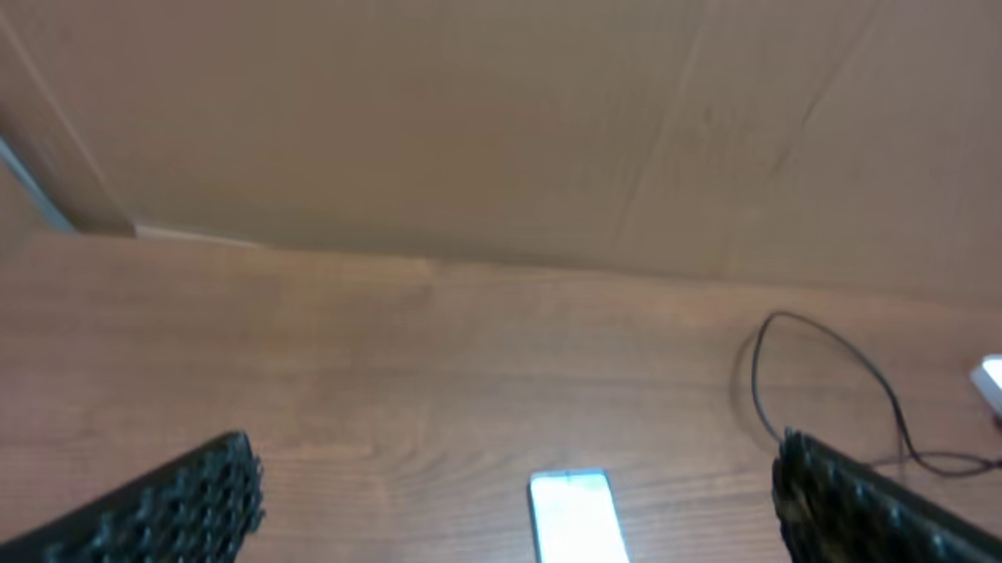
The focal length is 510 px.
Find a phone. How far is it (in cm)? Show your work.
Pixel: (575, 524)
Endpoints: (533, 522), (616, 514)
Size in the image = sqrt((616 - 533)^2 + (522 - 514)^2) = 83 px
True size: about 7.4 cm
Distance = focal length * true size / size in the image = 510 * 7.4 / 83 = 45.5 cm
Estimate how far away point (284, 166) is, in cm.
57.5
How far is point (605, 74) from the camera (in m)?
0.47
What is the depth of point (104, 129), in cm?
56.0
